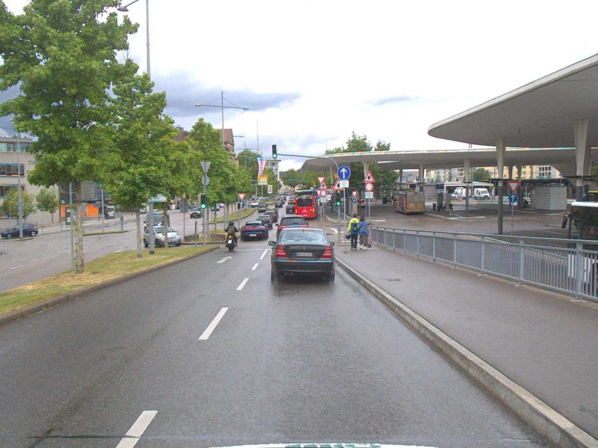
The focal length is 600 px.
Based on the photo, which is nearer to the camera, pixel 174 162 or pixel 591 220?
pixel 591 220

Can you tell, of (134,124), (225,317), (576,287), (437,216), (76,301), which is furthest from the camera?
(437,216)

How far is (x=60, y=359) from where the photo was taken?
21.9 ft

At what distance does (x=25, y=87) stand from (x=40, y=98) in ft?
2.49

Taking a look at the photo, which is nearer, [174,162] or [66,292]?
[66,292]

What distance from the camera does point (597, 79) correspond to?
21244 millimetres

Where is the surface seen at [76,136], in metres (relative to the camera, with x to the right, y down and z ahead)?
(-5.64, -2.11, 15.33)

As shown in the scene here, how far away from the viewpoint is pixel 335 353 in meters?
7.27

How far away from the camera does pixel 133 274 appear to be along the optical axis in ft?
54.8

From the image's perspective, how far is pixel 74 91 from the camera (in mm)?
14671

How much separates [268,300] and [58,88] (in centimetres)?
757

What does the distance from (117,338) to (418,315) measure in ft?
14.4

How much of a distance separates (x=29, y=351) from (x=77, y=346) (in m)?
0.54

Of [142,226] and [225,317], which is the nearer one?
[225,317]

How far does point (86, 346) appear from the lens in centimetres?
749

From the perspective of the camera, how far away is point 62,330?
854 cm

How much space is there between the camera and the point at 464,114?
34267 millimetres

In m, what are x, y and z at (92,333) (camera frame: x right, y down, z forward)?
(-2.83, 1.43, 8.29)

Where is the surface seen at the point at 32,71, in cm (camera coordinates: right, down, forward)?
(-625, -341, 1413)

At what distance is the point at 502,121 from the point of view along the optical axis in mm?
33172

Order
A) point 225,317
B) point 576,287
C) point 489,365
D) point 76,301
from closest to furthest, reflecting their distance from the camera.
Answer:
point 489,365 < point 225,317 < point 576,287 < point 76,301

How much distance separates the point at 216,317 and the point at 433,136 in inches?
1547

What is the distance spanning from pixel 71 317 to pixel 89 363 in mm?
3357
